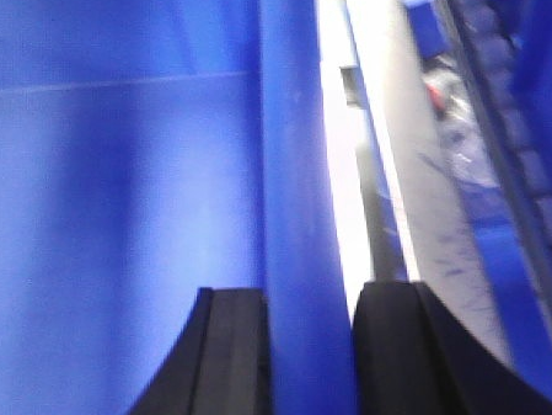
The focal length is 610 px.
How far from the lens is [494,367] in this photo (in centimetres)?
8.4

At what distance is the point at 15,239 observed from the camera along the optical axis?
30.7 cm

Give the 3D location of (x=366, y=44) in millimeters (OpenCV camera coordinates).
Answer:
(62, -111, 406)

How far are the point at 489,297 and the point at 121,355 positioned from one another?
0.179 m

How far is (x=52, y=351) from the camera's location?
0.931 feet

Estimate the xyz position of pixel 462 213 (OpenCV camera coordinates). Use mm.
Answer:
(104, 3, 336)

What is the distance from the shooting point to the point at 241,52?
335 millimetres

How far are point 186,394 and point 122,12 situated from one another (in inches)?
9.75

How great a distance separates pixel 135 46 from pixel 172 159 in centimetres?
6.1

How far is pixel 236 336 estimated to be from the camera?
9.4 cm

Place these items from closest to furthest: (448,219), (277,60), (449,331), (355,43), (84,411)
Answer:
(449,331) → (277,60) → (84,411) → (448,219) → (355,43)

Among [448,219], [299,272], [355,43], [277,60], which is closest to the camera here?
[299,272]

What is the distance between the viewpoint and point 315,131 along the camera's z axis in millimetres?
143

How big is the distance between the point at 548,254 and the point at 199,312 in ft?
1.022

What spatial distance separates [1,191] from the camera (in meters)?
0.320

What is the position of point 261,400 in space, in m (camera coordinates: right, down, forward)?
(-0.002, 0.026, 0.084)

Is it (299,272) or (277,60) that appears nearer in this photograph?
(299,272)

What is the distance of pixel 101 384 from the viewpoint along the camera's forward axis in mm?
276

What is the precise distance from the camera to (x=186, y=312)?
0.293 metres

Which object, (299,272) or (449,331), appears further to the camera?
(299,272)

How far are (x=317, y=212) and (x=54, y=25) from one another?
0.230 meters

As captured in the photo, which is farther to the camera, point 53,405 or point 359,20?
point 359,20
